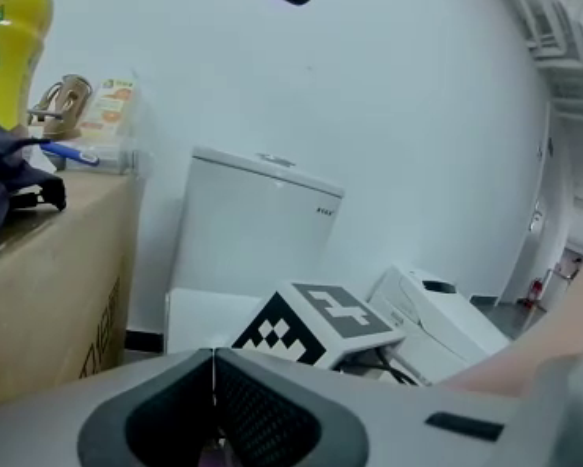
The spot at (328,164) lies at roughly 78.9 cm from the camera.
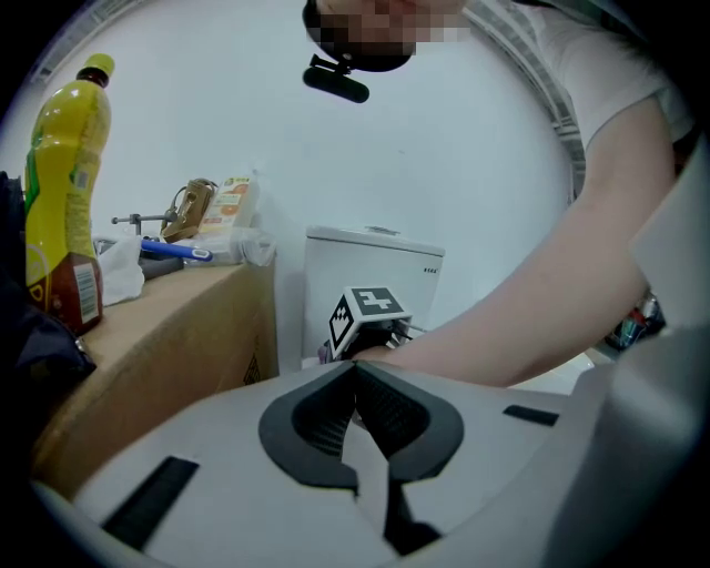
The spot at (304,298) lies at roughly 36.3 cm from the camera.
